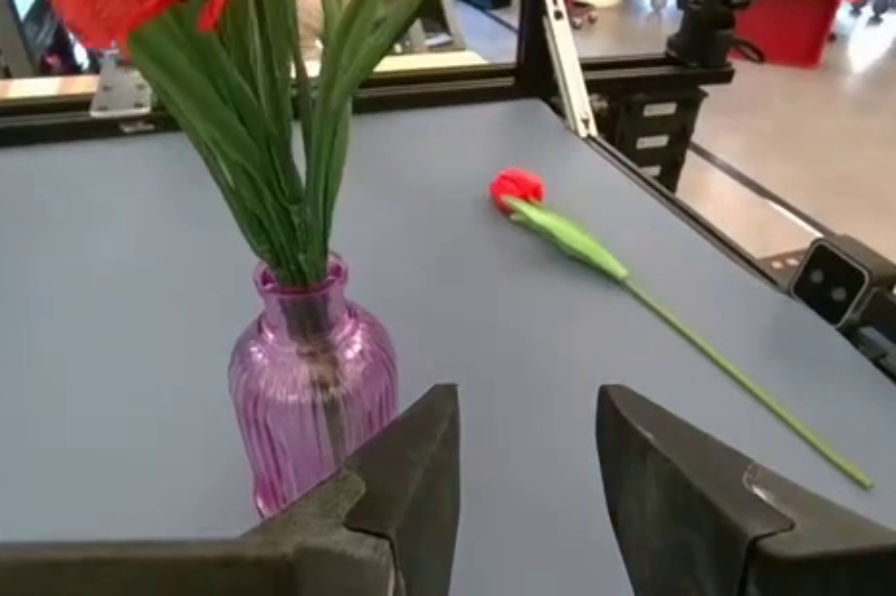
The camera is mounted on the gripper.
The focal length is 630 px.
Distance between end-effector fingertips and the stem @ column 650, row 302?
About 324 mm from the stem @ column 650, row 302.
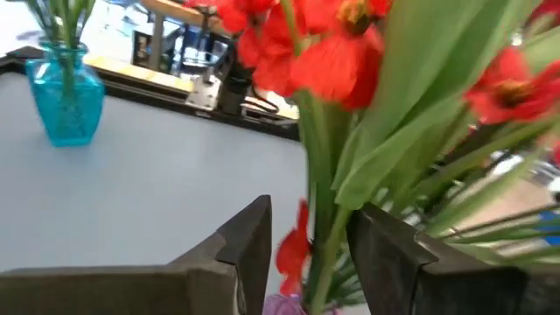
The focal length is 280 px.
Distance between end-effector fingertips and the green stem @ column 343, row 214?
About 17 mm from the green stem @ column 343, row 214.
